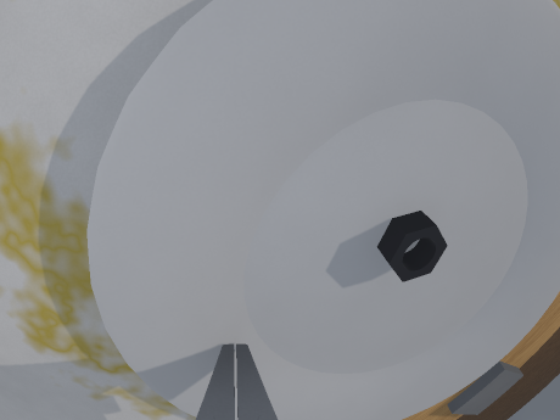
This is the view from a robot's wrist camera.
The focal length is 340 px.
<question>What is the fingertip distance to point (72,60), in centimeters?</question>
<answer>approx 10.7 cm</answer>
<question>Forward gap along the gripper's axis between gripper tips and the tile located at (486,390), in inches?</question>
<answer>About 0.3 in along the axis.</answer>
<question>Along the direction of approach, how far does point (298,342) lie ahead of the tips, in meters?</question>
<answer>Something like 0.006 m.</answer>
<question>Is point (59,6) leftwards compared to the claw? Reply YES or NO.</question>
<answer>YES.</answer>
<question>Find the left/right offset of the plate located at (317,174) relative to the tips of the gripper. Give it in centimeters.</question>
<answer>Maybe 2.3 cm to the right.</answer>
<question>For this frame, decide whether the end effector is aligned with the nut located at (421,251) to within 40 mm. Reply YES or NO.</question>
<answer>NO.</answer>
